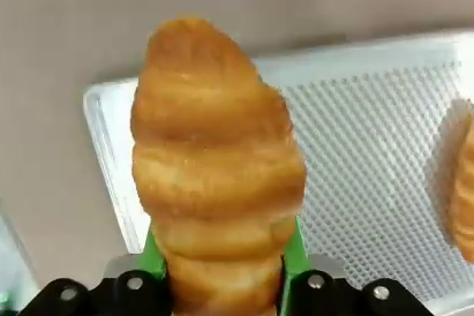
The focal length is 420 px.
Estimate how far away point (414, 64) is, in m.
0.29
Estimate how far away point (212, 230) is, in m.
0.10
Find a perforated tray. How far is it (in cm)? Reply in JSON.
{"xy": [376, 107], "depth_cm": 30.0}
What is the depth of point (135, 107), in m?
0.11
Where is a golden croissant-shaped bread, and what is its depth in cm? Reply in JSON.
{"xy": [217, 167], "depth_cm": 10.0}
